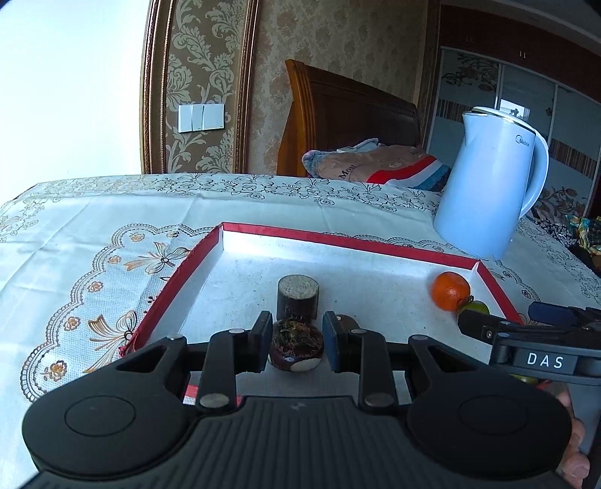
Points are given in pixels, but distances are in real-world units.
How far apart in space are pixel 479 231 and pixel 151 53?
895 mm

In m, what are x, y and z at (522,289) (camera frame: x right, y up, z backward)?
(0.327, -0.057, -0.310)

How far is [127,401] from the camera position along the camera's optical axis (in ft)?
0.170

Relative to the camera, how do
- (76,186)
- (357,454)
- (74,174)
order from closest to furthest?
1. (357,454)
2. (76,186)
3. (74,174)

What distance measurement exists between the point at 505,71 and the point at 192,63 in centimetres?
364.2

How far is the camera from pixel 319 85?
1142mm

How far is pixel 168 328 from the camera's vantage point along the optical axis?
7.71 inches

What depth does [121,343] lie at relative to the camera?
0.595 ft

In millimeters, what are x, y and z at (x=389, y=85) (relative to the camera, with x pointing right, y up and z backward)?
(713, 1280, -1831)

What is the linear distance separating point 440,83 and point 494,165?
3.600 metres

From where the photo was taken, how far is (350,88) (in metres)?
1.357

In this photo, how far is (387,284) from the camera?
0.955ft

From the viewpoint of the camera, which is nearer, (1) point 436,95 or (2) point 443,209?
(2) point 443,209

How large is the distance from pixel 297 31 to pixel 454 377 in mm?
1372

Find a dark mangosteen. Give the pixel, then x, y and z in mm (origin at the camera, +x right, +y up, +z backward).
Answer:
[296,345], at (-1, -64, -184)

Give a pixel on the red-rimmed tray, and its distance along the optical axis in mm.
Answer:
(338, 241), 305 mm

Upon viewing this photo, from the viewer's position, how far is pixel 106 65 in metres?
0.519

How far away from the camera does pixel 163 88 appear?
0.661 metres

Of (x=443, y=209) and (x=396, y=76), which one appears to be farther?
(x=396, y=76)
